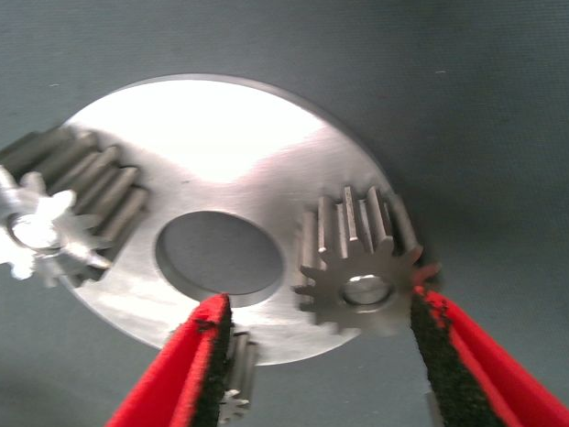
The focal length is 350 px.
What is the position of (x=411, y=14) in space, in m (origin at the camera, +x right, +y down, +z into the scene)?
(0.034, -0.052, 0.090)

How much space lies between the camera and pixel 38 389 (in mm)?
228

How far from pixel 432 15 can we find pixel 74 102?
0.106 m

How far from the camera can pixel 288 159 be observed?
0.109 metres

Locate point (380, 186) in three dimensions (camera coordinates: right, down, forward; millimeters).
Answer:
(31, -9, 112)

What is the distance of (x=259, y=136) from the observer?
0.105m

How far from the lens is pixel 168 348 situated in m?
0.070

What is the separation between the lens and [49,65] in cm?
10.3

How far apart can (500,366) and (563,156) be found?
0.081 m

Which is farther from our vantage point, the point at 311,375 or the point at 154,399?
the point at 311,375

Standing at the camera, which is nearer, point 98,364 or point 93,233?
point 93,233

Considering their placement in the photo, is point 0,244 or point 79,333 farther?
point 79,333

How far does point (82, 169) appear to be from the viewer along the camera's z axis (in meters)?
0.099

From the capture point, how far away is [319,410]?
0.700 ft

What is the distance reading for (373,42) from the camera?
0.310ft

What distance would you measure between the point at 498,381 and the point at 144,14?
119 mm

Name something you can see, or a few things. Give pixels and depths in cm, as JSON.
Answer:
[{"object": "smaller gear", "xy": [356, 268], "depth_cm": 9.8}]

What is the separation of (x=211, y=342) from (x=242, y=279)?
76 millimetres
